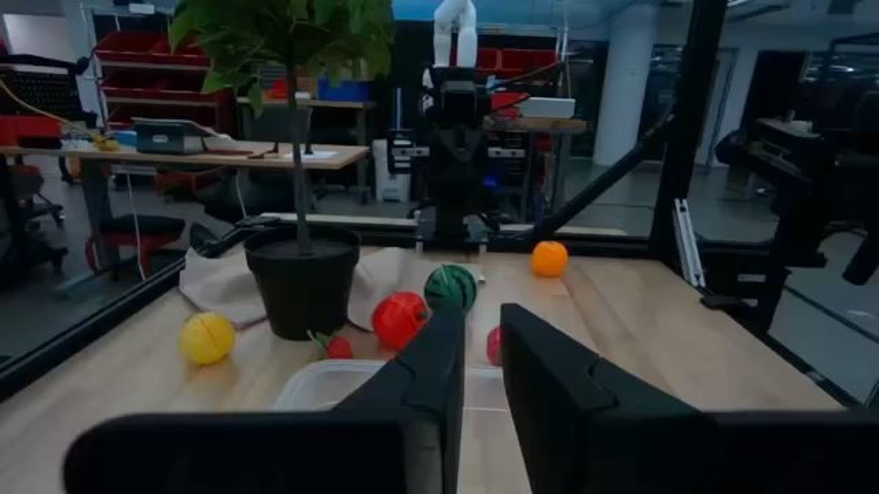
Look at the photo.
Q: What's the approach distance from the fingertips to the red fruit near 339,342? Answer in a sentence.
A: Along the tool axis, the red fruit near 339,342 sits beyond the tool tip by 26.9 centimeters.
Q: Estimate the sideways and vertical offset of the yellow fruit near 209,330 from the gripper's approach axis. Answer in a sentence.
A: The alignment correction needed for the yellow fruit near 209,330 in the gripper's frame is 22.8 centimeters to the left and 15.4 centimeters down.
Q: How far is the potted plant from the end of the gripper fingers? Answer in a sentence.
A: From the fingertips, the distance to the potted plant comes to 36.5 centimeters.
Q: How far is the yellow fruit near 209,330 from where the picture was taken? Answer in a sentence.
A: The range from the camera to the yellow fruit near 209,330 is 41.1 centimeters.
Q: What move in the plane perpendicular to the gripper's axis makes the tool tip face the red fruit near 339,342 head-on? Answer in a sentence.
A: The planar move that aligns the end effector with the red fruit near 339,342 is 10.8 centimeters to the left and 16.9 centimeters down.
